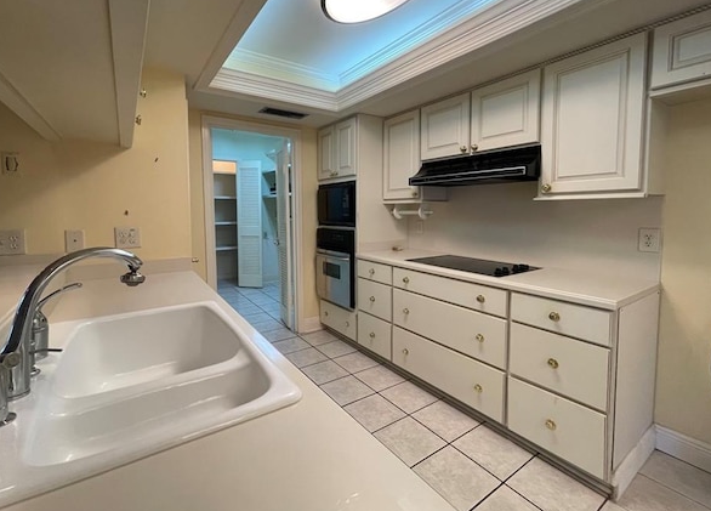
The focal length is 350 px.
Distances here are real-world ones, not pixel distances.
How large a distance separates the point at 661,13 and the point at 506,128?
2.59 ft

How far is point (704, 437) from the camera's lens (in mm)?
1724

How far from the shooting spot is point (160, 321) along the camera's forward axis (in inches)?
51.4

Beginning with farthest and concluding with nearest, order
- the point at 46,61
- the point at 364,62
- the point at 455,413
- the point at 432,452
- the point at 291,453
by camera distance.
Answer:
the point at 364,62 > the point at 455,413 > the point at 432,452 > the point at 46,61 > the point at 291,453

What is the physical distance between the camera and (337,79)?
118 inches

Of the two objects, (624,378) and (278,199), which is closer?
(624,378)

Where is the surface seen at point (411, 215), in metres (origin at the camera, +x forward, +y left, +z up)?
(3.31, -0.53, 0.38)

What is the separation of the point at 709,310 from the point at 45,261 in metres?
3.23

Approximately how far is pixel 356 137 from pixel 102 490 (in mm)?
2878

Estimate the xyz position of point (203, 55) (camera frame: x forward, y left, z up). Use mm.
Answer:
(1845, 800, 1055)

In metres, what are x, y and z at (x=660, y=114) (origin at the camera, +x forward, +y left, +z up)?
(1.66, -1.44, 0.67)

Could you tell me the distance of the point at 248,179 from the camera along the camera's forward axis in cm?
558

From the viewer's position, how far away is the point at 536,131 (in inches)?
77.7

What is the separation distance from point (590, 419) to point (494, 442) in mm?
550

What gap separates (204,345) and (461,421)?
1.59 m

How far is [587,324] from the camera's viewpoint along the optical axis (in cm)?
155

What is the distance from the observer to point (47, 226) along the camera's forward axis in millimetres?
1760

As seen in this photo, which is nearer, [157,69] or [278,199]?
[157,69]

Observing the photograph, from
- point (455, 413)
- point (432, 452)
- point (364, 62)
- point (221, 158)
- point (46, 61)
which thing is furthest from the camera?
point (221, 158)

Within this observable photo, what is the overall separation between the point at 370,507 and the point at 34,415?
0.63m

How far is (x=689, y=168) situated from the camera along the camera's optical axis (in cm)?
169

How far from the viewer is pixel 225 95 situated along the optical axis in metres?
2.50

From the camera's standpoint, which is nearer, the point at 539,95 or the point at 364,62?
the point at 539,95
